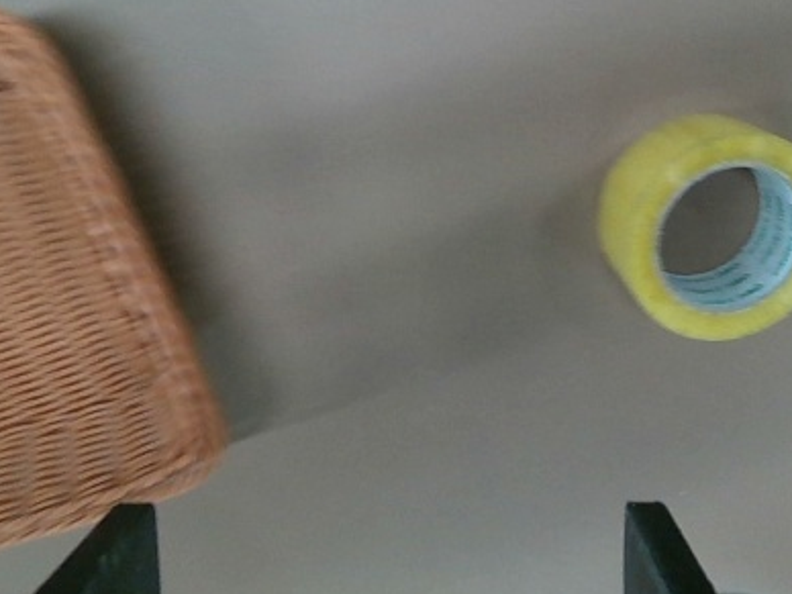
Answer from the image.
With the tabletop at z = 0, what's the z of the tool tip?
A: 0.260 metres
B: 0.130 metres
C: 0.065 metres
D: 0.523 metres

A

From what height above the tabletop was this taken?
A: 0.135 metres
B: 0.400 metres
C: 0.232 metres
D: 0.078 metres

B

